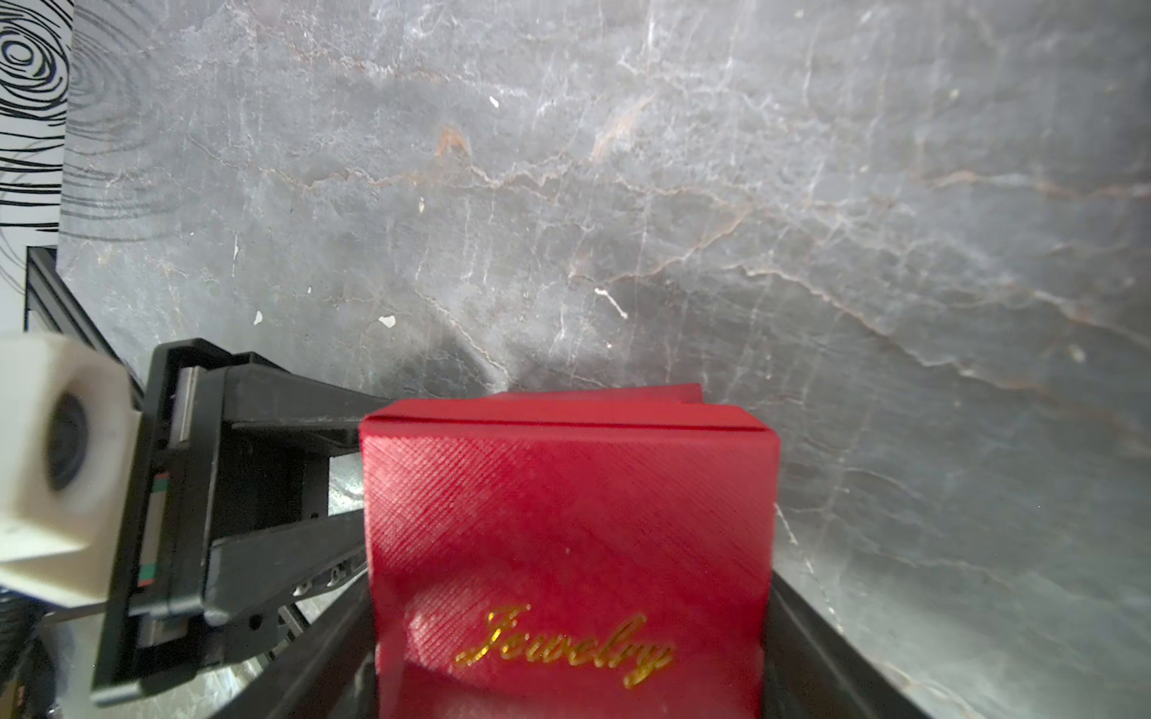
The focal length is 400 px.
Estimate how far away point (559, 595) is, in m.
0.077
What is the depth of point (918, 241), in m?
0.105
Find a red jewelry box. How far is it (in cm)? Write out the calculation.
Location: (525, 488)
Edges: (368, 553), (770, 551)
Apparent size = √((770 − 368)² + (553 − 551)²) = 402 px
Physical size ≈ 7.7 cm
Distance from the camera = focal length × physical size ÷ apparent size = 400 × 7.7 ÷ 402 = 7.7 cm
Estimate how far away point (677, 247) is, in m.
0.133
